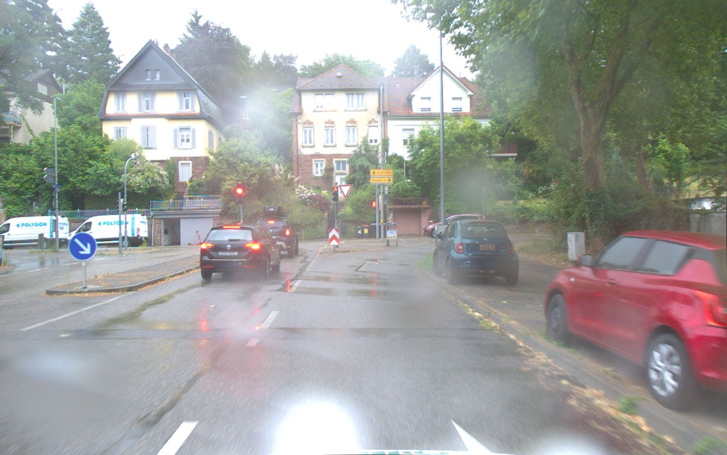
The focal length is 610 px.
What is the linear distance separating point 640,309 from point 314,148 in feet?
180

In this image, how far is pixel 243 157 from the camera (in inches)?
2033

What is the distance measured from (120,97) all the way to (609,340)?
5993cm

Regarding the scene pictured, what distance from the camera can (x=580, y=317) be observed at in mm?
7113

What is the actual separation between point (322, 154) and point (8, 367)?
47.7 metres

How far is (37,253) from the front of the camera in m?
13.1

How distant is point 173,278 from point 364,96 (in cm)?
4537

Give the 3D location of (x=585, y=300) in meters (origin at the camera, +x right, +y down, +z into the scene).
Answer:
(2.45, 0.83, 6.95)

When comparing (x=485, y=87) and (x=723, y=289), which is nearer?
(x=723, y=289)

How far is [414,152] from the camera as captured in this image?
186 ft

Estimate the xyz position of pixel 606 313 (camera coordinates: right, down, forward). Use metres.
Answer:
(2.54, 0.91, 6.54)

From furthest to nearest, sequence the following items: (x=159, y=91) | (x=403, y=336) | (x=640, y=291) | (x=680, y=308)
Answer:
(x=159, y=91)
(x=403, y=336)
(x=640, y=291)
(x=680, y=308)

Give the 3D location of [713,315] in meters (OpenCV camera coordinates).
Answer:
(2.71, 0.69, 4.82)

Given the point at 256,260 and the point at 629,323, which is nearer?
the point at 629,323

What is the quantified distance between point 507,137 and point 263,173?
84.2 ft

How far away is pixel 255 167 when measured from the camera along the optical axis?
5119cm

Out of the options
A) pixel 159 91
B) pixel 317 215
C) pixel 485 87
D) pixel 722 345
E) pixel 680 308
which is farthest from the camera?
pixel 159 91

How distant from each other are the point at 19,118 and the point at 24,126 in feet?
3.27

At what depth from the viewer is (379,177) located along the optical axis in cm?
3758

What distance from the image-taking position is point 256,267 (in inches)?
620

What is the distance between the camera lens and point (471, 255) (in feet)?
47.4

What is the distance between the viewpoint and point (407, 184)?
53.4 metres

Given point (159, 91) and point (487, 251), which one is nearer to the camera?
point (487, 251)
